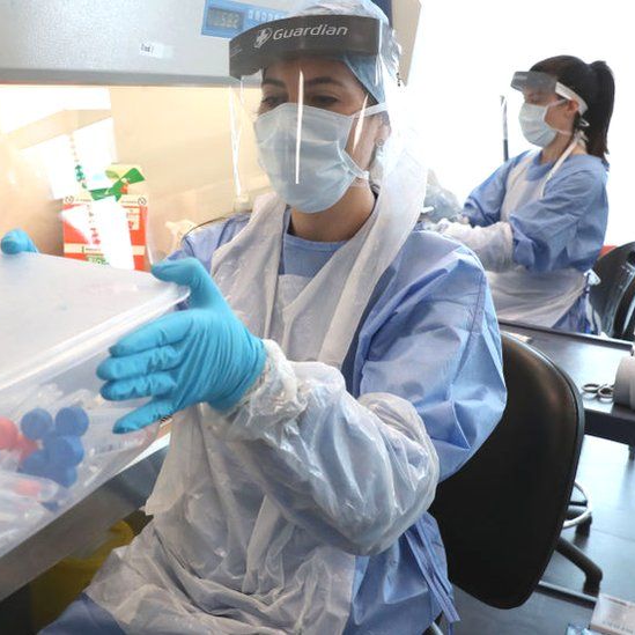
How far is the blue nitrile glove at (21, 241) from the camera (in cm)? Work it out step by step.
Endpoints: (0, 247), (35, 244)
True span ≈ 4.3 cm
Apparent span = √((35 − 0)² + (247 − 244)²) = 35 px
Focal length ≈ 800 px
Depth = focal length × true span ÷ apparent span = 800 × 4.3 ÷ 35 = 98.3 cm
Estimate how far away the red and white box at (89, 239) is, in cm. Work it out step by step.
Endpoints: (61, 233), (148, 233)
True span ≈ 18.7 cm
Apparent span = 148 − 61 = 87 px
Depth = focal length × true span ÷ apparent span = 800 × 18.7 ÷ 87 = 172.0 cm
